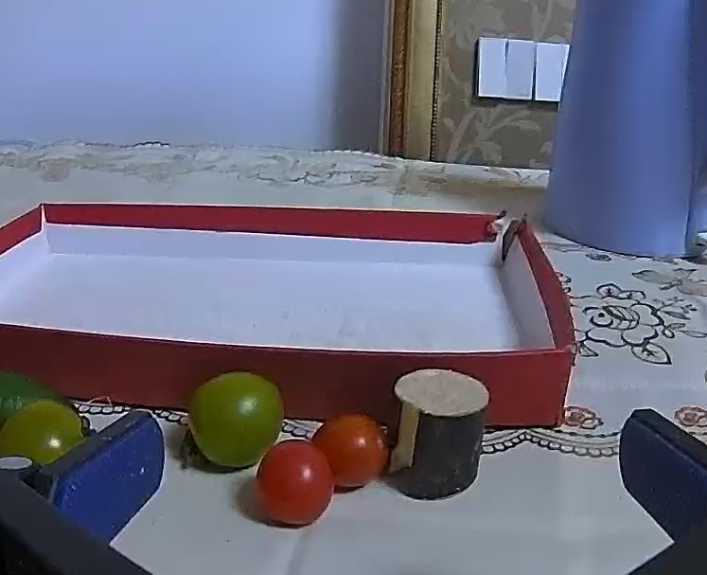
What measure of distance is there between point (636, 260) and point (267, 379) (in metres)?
0.328

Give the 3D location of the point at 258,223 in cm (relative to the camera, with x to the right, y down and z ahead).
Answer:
(-6.2, -4.2, 45.7)

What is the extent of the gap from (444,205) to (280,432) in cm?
40.4

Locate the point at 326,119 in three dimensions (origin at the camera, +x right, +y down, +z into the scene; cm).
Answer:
(-4.6, -27.3, 113.5)

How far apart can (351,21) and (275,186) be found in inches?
21.09

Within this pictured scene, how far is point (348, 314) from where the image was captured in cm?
38.6

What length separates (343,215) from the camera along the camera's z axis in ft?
1.490

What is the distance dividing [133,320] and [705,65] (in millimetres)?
425

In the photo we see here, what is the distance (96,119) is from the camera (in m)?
1.113

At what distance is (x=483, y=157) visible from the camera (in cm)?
107.1

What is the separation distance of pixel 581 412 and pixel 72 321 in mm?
264

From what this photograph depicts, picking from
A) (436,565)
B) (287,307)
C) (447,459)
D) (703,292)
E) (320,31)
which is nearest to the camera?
(436,565)

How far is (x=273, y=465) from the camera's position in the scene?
0.226 m

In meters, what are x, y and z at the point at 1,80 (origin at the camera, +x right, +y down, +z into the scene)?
(-0.614, -0.347, 1.080)

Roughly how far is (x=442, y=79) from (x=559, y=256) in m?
0.604

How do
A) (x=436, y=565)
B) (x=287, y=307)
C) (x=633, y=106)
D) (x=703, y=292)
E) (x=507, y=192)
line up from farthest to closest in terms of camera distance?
1. (x=507, y=192)
2. (x=633, y=106)
3. (x=703, y=292)
4. (x=287, y=307)
5. (x=436, y=565)

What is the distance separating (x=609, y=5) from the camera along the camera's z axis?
0.474 metres

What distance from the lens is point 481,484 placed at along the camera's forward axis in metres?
0.250

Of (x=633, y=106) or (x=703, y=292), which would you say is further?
(x=633, y=106)

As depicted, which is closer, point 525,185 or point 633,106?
point 633,106

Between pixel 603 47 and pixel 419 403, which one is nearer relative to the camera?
pixel 419 403

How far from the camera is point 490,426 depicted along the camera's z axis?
0.929ft

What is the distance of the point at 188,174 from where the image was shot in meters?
0.695
